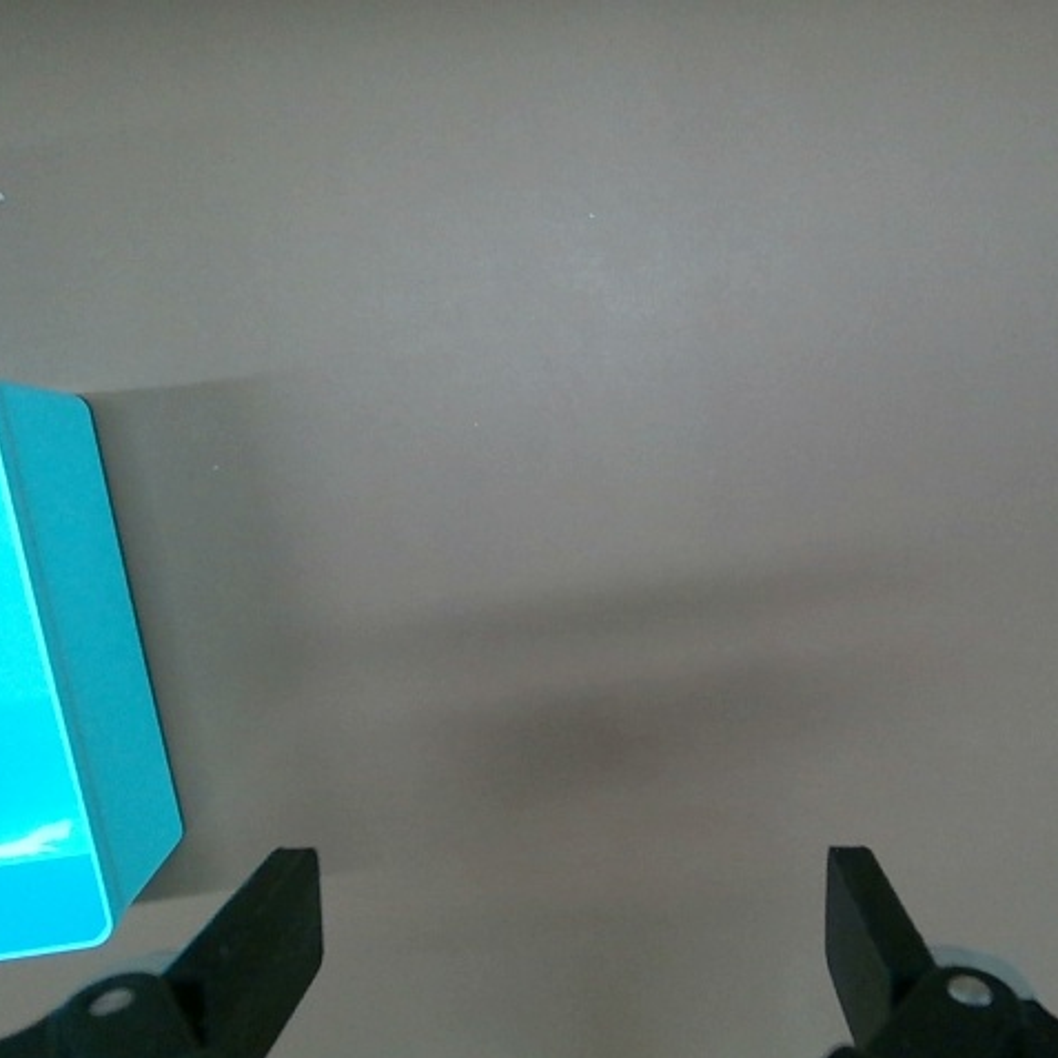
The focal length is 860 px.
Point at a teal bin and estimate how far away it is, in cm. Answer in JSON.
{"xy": [43, 792], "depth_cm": 56.9}
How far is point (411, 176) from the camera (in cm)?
51.6
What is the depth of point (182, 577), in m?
0.551
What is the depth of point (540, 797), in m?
0.577
